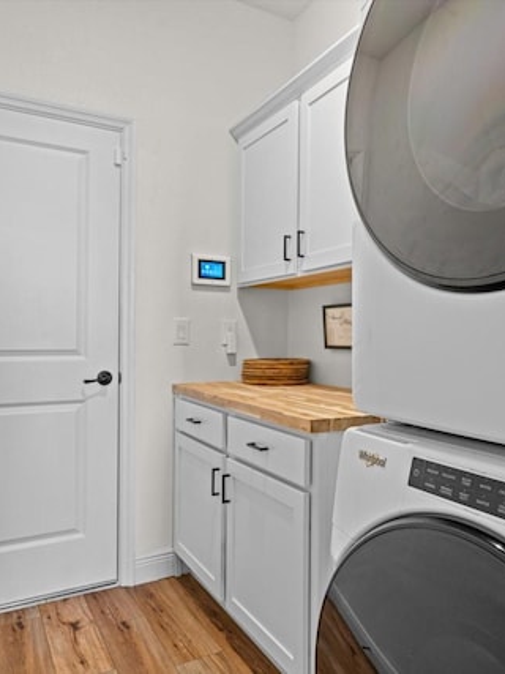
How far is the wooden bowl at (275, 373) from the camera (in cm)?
251.0
